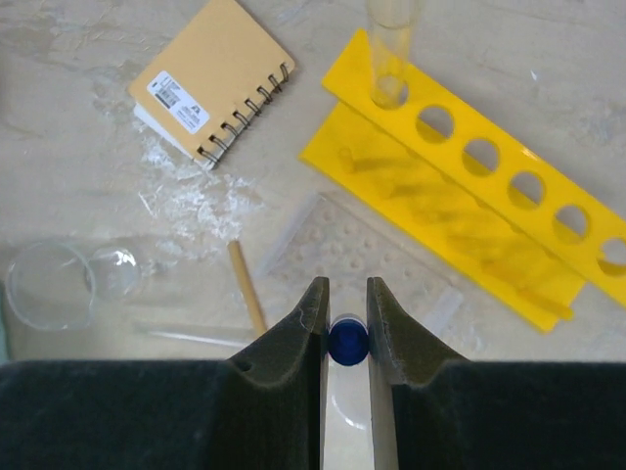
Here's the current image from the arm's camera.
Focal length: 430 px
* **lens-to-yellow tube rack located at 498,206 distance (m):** 0.230
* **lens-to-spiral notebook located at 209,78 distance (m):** 0.325
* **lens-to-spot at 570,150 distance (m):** 0.310
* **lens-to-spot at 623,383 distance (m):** 0.031
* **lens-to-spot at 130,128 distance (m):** 0.348
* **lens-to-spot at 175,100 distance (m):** 0.328
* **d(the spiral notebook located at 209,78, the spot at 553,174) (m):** 0.247
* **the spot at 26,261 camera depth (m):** 0.361
